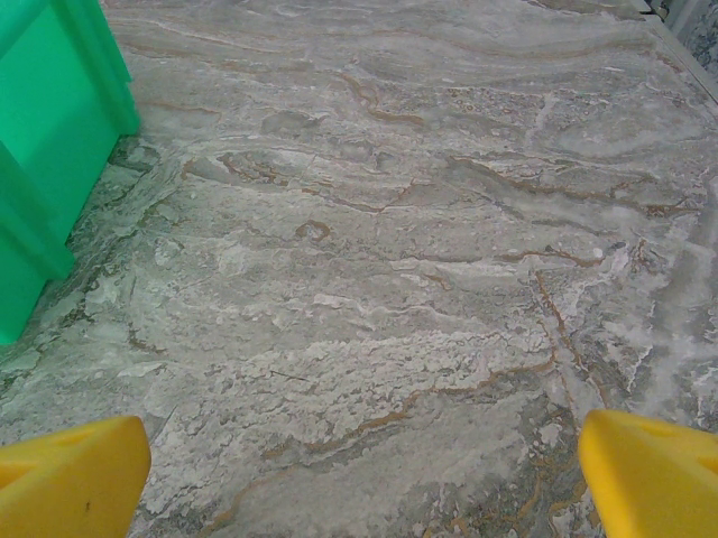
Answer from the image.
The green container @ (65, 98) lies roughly 17.8cm from the fingertips.
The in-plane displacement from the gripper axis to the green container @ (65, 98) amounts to 11.9cm to the left and 6.0cm up.
